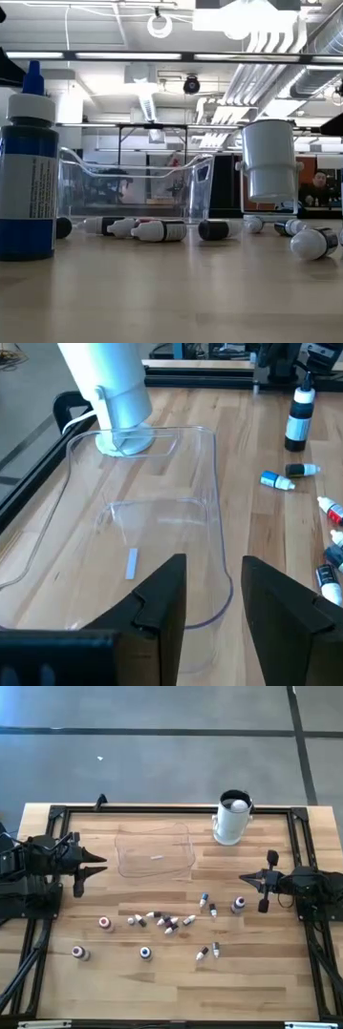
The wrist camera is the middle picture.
For the bottles at <342, 542>, what's the left/right correction for the gripper, in meters? Answer: 0.160 right
